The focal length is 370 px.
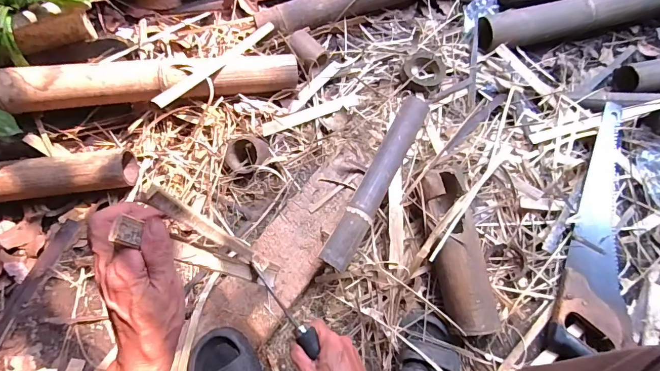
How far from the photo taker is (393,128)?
2.399 feet

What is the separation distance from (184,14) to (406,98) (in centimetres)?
58.1

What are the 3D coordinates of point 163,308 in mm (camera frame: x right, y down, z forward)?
(-136, 101, 300)

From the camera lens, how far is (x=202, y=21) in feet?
3.018

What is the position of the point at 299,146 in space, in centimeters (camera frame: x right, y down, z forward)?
(-6.3, -8.1, 78.2)

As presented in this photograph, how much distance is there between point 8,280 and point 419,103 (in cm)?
86.4

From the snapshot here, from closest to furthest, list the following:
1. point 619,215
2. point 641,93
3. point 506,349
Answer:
1. point 506,349
2. point 619,215
3. point 641,93

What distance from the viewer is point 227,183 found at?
73.9 centimetres

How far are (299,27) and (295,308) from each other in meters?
0.619

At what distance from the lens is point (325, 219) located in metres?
0.672

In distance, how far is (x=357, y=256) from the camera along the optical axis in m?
0.669

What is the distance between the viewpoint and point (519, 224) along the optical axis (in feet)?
2.298

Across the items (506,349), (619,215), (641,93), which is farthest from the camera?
(641,93)

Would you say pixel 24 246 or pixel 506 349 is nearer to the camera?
pixel 506 349

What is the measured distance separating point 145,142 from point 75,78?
165 millimetres

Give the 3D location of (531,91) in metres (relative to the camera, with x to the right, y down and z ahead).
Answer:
(0.431, -0.200, 0.797)

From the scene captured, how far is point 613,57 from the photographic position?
87.6cm

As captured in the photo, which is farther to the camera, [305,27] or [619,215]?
[305,27]

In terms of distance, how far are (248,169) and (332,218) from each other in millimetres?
204

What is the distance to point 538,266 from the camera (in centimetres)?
67.8

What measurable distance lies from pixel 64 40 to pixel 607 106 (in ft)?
3.668

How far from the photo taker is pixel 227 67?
2.491ft

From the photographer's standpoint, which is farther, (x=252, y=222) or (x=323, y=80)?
(x=323, y=80)
